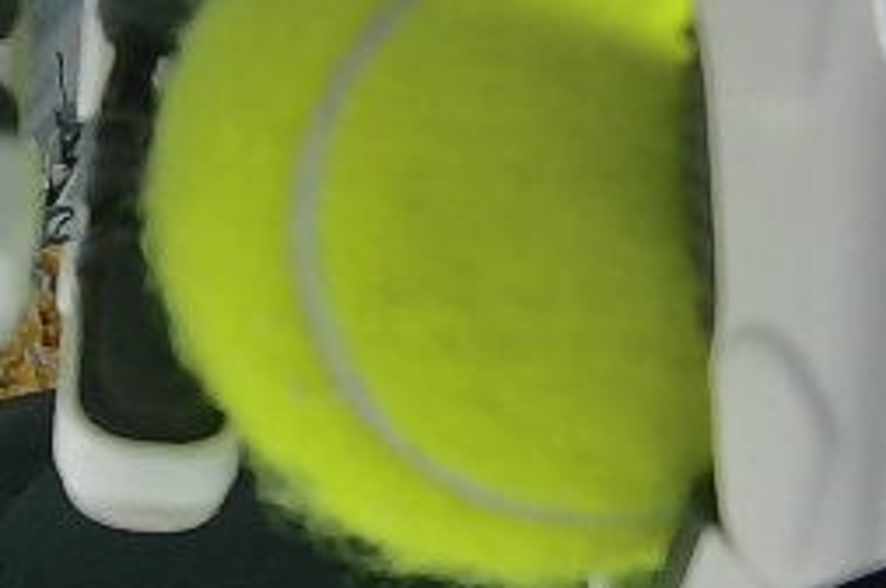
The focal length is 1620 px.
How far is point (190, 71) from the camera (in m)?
0.114
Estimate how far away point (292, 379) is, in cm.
11.4
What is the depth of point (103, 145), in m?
0.148
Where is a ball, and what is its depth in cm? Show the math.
Position in the image: (421, 222)
Edges: (149, 228), (691, 206)
Size in the image = √((691 − 149)² + (228 − 206)²) = 542 px
Physical size ≈ 3.8 cm
Distance = focal length × physical size / size in the image = 1620 × 3.8 / 542 = 11.4 cm
